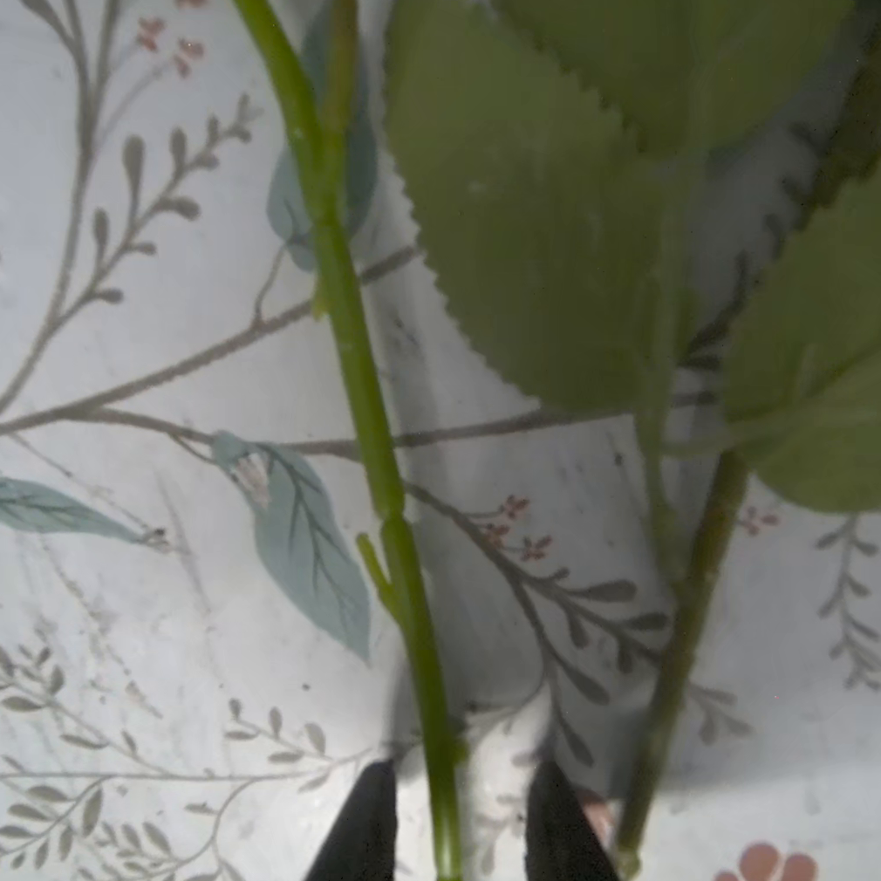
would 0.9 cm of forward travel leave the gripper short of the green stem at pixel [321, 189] Yes.
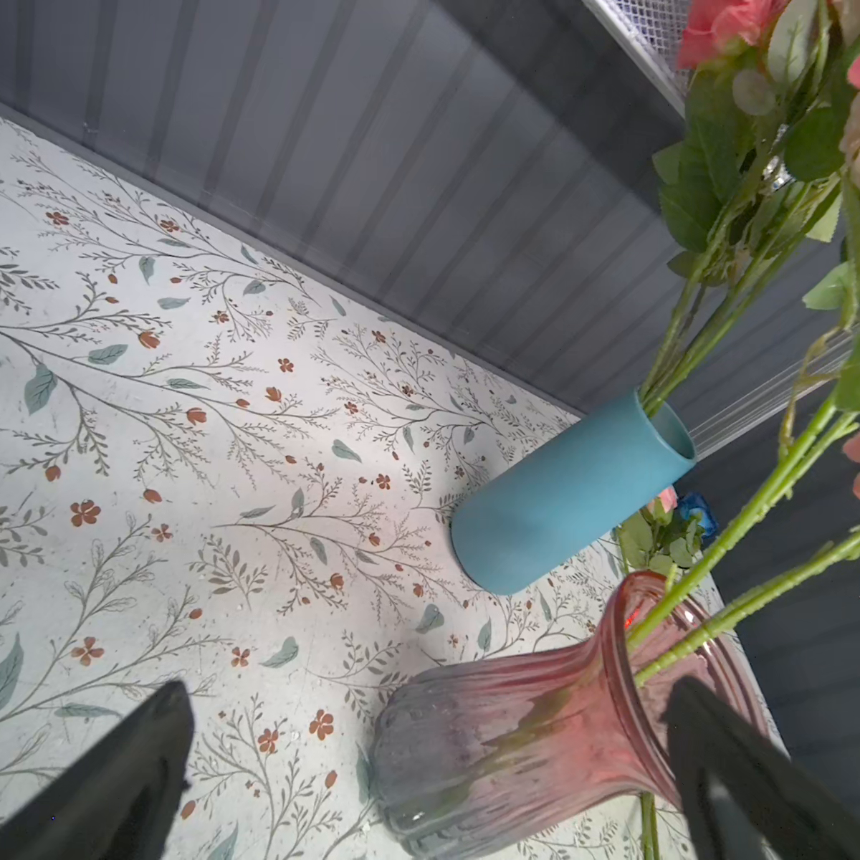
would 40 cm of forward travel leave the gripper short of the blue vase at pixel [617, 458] No.
